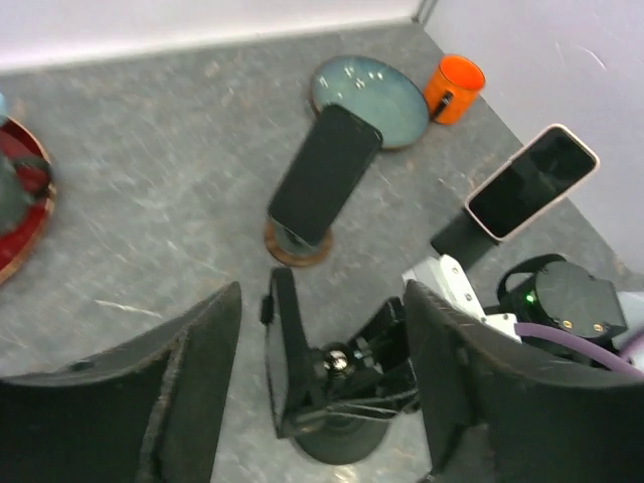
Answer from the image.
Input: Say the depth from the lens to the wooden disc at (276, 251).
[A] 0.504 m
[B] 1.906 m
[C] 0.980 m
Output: A
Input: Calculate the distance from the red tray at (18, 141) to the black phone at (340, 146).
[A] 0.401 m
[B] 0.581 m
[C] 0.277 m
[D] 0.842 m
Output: A
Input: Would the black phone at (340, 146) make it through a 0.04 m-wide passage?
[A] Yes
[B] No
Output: B
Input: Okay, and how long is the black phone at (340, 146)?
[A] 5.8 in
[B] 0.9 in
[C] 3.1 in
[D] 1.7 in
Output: A
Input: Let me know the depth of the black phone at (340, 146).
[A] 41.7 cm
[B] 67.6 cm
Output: A
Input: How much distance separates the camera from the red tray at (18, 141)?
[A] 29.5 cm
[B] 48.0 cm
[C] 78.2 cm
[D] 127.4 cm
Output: B
